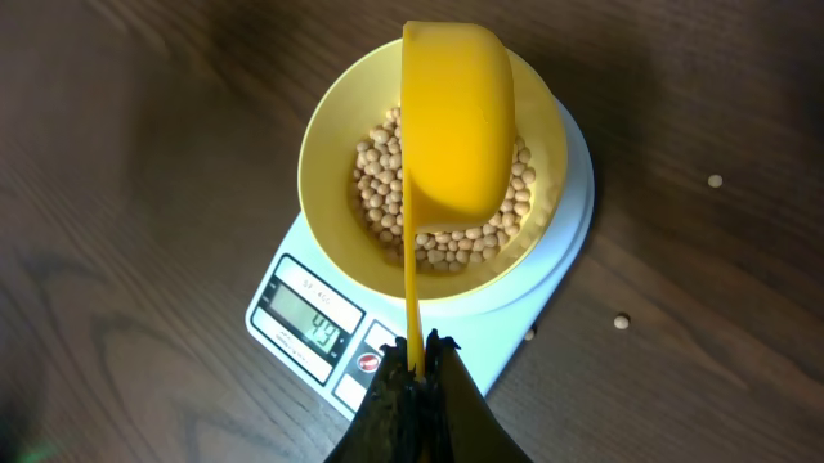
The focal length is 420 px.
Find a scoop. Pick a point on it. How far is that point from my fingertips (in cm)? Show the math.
Where the fingertips would meet: at (407, 382), depth ≈ 9.5 cm
Scoop: at (456, 72), depth ≈ 10.6 cm
Forward = object depth − fingertip depth = 10.6 − 9.5 = 1.1 cm
Right of the fingertips ≈ 1.3 cm
Down from the fingertips ≈ -7.5 cm
Distance = √(forward² + right² + down²) = √(1.1² + 1.3² + (-7.5)²) = 7.7 cm
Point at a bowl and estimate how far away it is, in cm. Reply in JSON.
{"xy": [358, 98], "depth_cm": 20.3}
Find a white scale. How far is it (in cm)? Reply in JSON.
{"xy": [322, 320], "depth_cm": 25.3}
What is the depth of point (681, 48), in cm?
23.0
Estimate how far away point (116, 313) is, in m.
0.33
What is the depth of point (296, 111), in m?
0.30
